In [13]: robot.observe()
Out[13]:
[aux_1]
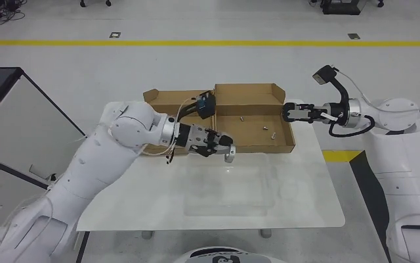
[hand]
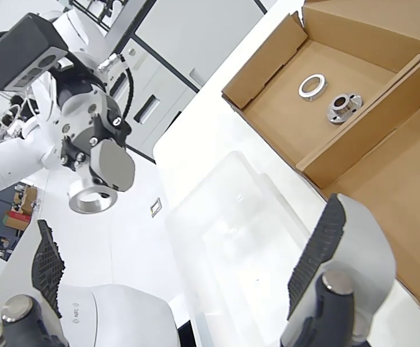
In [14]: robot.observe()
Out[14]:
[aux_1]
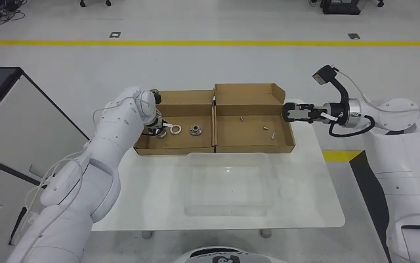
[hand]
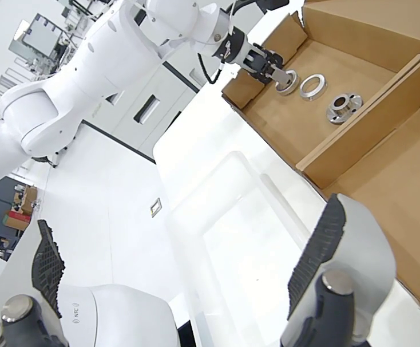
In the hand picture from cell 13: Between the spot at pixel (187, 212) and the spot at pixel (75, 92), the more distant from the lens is the spot at pixel (187, 212).
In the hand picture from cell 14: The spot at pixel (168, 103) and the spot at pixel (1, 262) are 89.8 centimeters apart.
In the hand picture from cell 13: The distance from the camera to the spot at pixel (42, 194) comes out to 481.0 centimeters.
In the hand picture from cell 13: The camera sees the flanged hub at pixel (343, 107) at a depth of 46.2 centimeters.
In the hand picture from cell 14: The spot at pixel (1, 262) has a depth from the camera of 42.2 centimeters.
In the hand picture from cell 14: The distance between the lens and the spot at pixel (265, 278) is 43.0 centimeters.
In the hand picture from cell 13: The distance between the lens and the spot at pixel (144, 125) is 120.8 centimeters.
